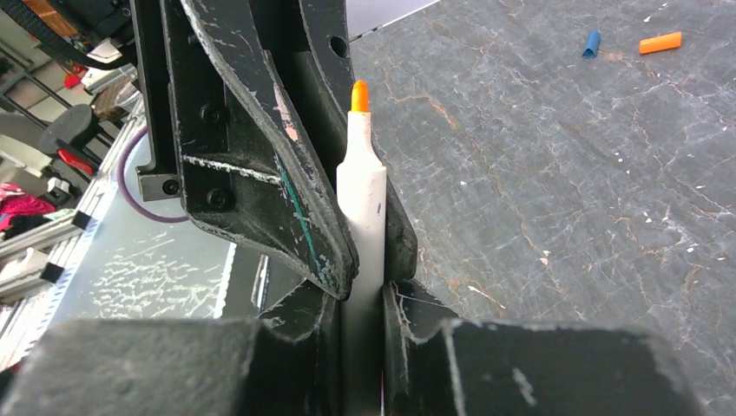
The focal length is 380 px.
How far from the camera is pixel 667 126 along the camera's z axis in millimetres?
309

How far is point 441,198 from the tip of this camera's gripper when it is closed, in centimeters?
23.4

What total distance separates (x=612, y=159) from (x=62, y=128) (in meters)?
2.300

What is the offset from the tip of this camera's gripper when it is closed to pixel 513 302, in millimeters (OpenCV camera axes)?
(114, 55, 137)

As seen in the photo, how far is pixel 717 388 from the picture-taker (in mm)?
212

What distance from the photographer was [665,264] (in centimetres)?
25.5

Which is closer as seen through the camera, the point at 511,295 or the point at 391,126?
the point at 511,295

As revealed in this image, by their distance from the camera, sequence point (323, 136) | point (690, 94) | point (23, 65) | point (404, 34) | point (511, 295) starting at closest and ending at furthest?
1. point (323, 136)
2. point (511, 295)
3. point (690, 94)
4. point (404, 34)
5. point (23, 65)

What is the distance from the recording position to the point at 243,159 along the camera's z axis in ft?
0.409

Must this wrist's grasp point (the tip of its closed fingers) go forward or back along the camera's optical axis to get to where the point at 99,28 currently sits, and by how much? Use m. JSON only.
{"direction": "forward", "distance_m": 0.029}

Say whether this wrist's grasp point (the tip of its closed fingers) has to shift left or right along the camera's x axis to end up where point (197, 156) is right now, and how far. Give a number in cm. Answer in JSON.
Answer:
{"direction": "left", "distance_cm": 5.6}

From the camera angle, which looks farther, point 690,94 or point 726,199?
point 690,94

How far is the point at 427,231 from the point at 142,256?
0.432 meters

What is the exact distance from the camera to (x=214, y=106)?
0.421 ft

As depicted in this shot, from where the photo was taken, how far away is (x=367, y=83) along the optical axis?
540mm

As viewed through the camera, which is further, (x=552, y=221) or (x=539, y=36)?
(x=539, y=36)

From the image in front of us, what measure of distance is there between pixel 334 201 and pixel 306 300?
2.5cm

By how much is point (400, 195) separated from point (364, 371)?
30.3cm

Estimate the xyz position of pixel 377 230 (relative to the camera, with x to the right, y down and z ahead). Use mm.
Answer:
(3, 5, 96)

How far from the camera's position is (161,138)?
0.454 feet

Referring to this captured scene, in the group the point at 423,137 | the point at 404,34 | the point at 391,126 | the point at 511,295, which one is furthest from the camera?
the point at 404,34

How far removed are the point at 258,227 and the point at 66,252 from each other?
0.732 meters

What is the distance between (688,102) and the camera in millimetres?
312

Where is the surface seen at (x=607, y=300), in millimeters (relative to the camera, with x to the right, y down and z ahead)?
(168, 64, 259)

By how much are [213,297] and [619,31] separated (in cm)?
52.9

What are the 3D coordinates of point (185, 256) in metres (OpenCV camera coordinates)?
(-0.241, 0.064, 0.497)

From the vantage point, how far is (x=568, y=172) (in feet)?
1.070
